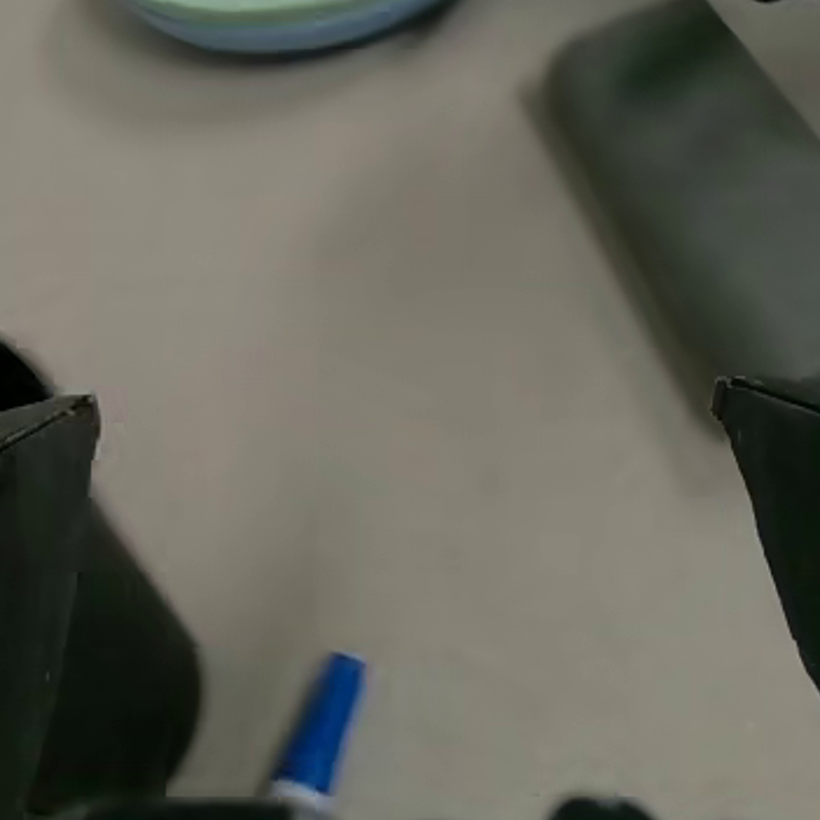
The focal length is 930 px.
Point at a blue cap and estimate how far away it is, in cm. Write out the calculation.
Pixel: (311, 755)
Endpoints: (302, 788), (340, 654)
Size in the image = sqrt((340 - 302)**2 + (788 - 654)**2) = 139 px
True size ~ 3.1 cm
Depth = focal length * true size / size in the image = 930 * 3.1 / 139 = 20.7 cm
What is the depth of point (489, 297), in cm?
28.2
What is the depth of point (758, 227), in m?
0.267
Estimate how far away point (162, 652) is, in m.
0.210
